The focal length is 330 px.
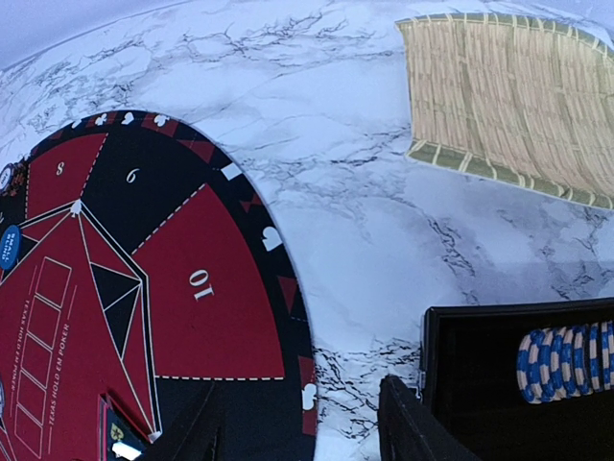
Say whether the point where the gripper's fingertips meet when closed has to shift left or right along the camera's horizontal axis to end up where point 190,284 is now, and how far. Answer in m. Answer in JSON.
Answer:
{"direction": "left", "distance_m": 0.071}

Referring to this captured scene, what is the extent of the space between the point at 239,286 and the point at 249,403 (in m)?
0.071

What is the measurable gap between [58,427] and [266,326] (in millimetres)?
210

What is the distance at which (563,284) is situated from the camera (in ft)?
0.519

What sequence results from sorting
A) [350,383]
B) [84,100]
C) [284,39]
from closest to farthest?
[350,383], [284,39], [84,100]

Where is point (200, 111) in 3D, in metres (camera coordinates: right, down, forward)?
(-0.081, -0.095, 0.252)

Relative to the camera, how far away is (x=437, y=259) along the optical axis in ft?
0.595

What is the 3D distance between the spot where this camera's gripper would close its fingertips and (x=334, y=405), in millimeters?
89

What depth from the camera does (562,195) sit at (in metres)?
0.141

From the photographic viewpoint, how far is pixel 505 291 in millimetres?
167

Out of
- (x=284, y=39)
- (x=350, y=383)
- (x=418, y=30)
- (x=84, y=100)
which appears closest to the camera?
(x=350, y=383)

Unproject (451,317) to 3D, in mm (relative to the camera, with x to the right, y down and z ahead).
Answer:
(71, 41, 139)

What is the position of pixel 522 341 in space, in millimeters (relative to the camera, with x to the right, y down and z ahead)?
(112, 56, 133)

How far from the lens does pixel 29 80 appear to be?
37.6 cm

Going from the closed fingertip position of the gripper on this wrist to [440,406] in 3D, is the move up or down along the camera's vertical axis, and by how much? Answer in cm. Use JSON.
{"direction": "down", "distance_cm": 2.8}

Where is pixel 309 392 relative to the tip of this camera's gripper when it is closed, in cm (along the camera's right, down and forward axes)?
(0.5, 4.0, 7.7)

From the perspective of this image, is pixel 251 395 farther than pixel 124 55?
No

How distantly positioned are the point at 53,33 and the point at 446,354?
0.666m

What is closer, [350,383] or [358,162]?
[350,383]

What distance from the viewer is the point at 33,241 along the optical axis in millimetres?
252

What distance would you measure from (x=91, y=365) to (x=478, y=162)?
0.953 feet

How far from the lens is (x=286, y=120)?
232mm

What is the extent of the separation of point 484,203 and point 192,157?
0.674 feet

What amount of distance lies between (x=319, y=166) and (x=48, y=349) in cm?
26.7

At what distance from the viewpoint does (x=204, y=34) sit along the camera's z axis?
290mm

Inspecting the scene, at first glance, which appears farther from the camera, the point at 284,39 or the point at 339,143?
the point at 284,39

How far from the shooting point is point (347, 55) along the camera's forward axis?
0.795ft
